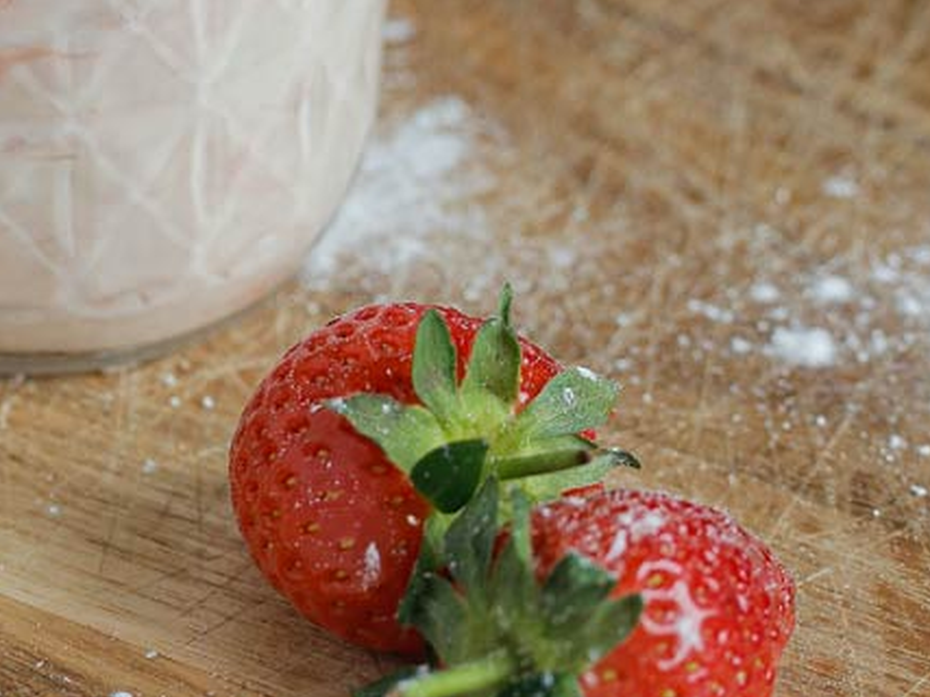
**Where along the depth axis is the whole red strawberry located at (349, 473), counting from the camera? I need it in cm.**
48

